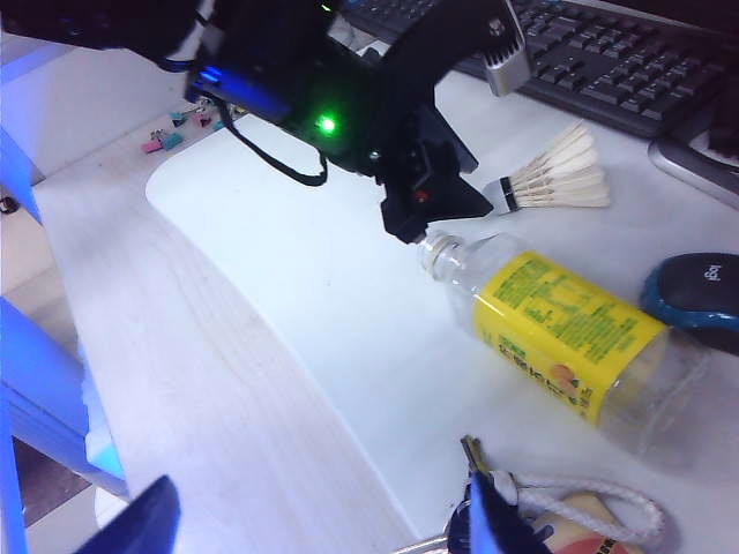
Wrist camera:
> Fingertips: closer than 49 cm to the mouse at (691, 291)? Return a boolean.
true
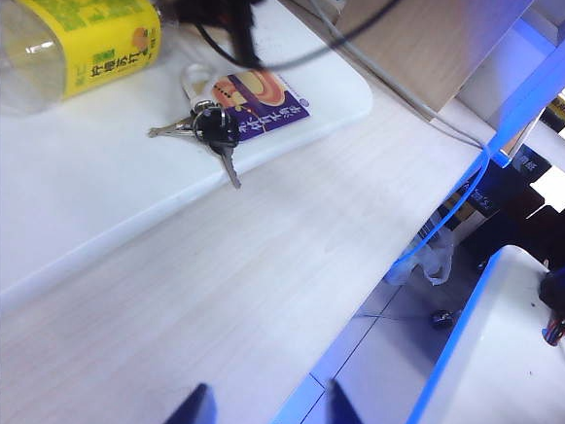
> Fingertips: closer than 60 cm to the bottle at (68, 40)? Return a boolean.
true
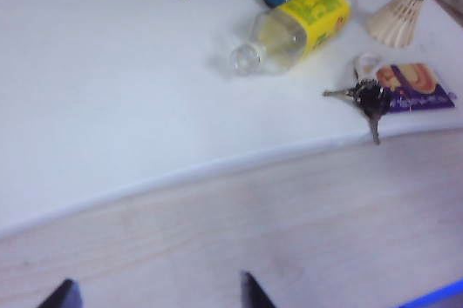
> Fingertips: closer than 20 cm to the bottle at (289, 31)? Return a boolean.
false
